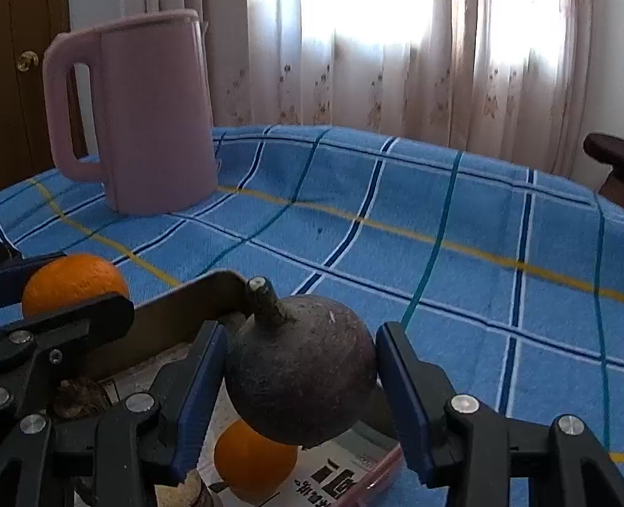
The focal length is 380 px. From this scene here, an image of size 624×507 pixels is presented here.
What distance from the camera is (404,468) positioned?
161mm

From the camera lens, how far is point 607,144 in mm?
1423

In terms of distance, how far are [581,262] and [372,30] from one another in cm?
106.2

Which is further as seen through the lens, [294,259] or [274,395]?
[294,259]

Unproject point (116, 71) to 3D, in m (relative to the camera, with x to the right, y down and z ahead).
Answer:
(-0.191, -0.177, 0.301)

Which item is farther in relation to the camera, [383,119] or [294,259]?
[383,119]

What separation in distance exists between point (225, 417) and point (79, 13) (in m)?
1.040

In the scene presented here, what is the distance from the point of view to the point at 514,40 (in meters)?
1.319

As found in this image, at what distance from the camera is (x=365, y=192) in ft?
1.205

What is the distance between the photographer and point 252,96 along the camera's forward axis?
37.72 inches

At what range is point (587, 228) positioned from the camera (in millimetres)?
270

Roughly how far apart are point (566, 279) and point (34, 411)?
0.349 m

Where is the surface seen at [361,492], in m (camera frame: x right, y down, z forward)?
(0.019, 0.089, 0.119)

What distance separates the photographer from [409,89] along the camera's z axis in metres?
1.236

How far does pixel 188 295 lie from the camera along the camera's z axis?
214 mm

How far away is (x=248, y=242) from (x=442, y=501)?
258 millimetres

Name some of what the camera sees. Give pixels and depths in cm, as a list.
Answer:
- stem (302,372): 9.6 cm
